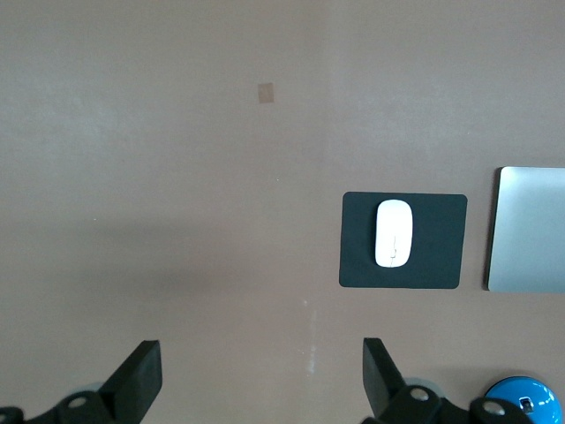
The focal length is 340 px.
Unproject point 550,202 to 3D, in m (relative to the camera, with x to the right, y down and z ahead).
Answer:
(0.435, -0.022, 0.556)

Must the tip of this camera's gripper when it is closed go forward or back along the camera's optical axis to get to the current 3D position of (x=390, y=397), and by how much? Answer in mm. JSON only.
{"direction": "back", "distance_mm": 53}

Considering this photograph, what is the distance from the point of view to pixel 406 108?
53.9cm

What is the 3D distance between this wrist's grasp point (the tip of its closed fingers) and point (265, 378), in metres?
0.498

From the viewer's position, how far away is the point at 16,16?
51.6cm

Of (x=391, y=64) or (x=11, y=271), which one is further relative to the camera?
(x=11, y=271)

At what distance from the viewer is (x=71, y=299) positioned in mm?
582

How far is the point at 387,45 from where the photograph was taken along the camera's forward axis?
52.5cm

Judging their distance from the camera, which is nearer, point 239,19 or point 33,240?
point 239,19

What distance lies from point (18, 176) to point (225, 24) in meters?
0.412

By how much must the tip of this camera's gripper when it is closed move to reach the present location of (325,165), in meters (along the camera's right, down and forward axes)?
(0.075, -0.143, 0.388)

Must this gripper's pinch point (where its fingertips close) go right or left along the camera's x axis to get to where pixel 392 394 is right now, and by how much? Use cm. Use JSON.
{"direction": "right", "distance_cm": 4.5}

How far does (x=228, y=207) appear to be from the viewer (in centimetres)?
56.0

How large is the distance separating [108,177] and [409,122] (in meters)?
0.492

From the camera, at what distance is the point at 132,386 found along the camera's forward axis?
12.3 cm

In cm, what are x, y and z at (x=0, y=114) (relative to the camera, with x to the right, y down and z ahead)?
(-45.0, -16.0, 53.7)

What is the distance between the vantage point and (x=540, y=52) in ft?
1.730

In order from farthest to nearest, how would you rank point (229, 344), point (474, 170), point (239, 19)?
point (229, 344) > point (474, 170) > point (239, 19)

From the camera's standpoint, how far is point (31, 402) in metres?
0.610

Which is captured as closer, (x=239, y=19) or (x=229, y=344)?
(x=239, y=19)

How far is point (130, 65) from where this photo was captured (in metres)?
0.527

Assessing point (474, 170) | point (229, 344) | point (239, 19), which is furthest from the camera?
point (229, 344)

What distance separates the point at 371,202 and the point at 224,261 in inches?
10.29

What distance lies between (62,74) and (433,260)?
66.8cm

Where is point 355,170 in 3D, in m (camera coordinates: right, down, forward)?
(0.113, -0.073, 0.554)

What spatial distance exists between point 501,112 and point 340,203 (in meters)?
0.294

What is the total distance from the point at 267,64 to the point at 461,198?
0.379 metres
